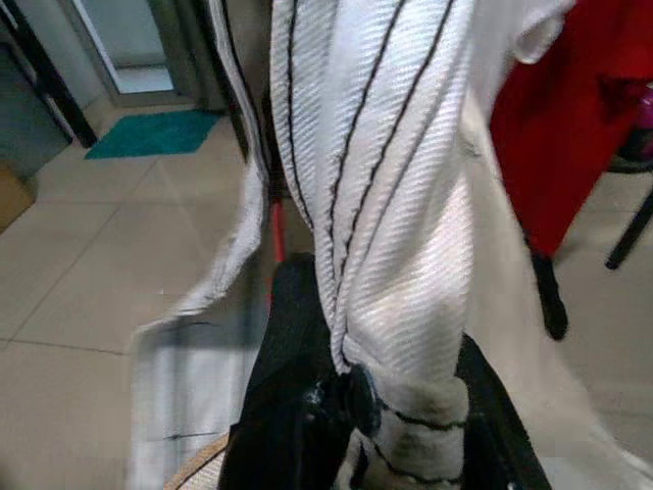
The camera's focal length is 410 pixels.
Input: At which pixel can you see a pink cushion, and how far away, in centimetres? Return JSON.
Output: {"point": null, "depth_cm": null}
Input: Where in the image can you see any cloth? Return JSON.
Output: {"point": [388, 204]}
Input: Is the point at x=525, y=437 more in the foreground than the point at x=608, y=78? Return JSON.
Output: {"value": true}
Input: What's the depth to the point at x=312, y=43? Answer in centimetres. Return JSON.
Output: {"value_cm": 6.1}
